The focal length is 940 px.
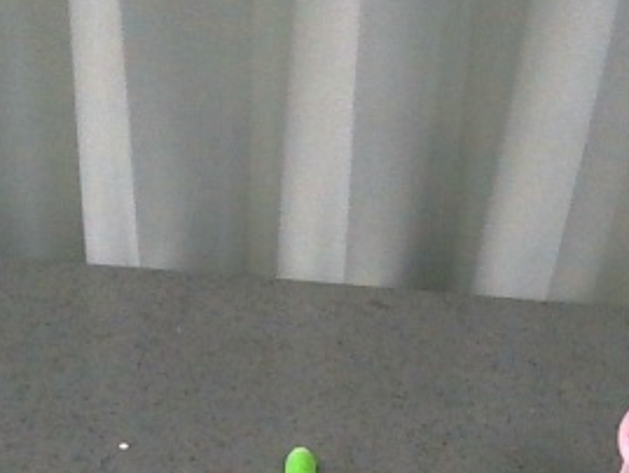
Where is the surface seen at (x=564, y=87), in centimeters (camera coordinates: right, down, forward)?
(15.6, -9.2, 60.9)

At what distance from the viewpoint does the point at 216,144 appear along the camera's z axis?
26.69 inches

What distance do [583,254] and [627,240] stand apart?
0.138ft

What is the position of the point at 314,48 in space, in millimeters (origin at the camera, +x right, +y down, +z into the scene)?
(-1, -118, 610)

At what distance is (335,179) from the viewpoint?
0.64m

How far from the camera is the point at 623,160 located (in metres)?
0.65

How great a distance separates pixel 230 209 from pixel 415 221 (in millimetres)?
139

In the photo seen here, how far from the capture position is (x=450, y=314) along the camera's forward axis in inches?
25.93

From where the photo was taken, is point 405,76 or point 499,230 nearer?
point 405,76

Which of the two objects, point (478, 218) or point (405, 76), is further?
point (478, 218)

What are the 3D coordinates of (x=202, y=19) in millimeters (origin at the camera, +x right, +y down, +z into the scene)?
(-75, -142, 631)

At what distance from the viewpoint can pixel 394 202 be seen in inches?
26.19

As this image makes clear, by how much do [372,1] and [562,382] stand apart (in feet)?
0.86

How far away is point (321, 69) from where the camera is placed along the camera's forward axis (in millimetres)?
613

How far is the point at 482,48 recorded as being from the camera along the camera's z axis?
2.110 ft

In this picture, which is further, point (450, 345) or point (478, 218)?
point (478, 218)

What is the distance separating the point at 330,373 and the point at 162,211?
18.1 cm

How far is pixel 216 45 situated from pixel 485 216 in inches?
8.88

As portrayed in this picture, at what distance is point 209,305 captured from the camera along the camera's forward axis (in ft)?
2.12

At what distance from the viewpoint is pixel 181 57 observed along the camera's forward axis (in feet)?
2.07

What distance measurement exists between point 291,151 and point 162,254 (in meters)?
0.12
